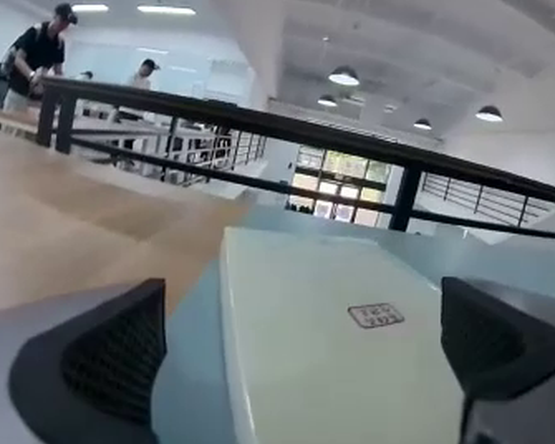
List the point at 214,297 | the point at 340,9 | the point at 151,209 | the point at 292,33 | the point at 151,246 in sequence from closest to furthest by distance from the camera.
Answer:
1. the point at 214,297
2. the point at 151,246
3. the point at 151,209
4. the point at 340,9
5. the point at 292,33

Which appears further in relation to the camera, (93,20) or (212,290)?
(93,20)

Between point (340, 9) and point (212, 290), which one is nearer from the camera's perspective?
point (212, 290)

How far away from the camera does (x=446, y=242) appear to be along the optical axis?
68.7 cm

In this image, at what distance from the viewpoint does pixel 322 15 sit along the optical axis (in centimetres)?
342.4

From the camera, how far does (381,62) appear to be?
4.31 metres

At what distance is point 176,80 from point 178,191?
17.101 feet

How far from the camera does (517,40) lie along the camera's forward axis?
229.5cm

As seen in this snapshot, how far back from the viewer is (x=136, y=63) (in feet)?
14.56

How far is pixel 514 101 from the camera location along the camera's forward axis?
370.6 cm

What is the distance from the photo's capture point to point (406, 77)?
14.983 feet

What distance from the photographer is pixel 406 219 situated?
796 mm

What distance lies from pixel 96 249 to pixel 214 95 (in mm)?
5227

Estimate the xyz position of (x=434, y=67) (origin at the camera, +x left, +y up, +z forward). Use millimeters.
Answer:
(-3236, 3100, 3890)

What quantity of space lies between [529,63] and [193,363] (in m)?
5.96

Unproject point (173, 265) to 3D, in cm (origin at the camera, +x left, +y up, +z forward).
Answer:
(14.4, -6.3, 34.6)

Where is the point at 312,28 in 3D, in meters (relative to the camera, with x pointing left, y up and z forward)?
(-0.598, 3.673, 3.864)

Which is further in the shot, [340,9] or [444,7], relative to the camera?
[340,9]

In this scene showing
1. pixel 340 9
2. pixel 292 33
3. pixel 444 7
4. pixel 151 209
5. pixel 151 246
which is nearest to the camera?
pixel 151 246

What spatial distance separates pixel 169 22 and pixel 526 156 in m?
8.06

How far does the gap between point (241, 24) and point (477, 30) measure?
3.80 metres

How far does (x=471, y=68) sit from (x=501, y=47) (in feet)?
2.91

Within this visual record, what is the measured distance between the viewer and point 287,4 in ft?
10.91
